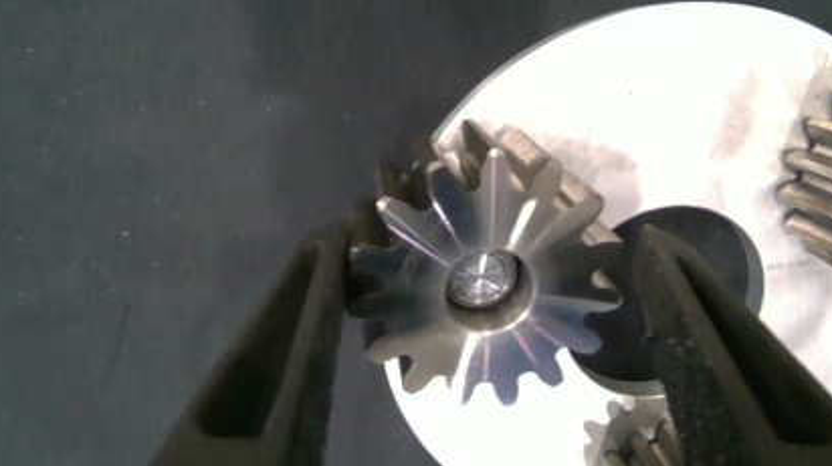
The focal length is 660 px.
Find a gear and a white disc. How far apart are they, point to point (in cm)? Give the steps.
Gear: at (489, 293), depth ~ 12.1 cm
White disc: at (665, 95), depth ~ 14.0 cm
Offset across the image ~ 5.7 cm
Depth offset = 14.0 - 12.1 = 1.9 cm
Straight-line distance = sqrt(offset across the image**2 + depth offset**2) = sqrt(5.7**2 + 1.9**2) = 6.0 cm
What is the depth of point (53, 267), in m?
0.149
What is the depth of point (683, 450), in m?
0.100
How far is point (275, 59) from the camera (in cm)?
13.8
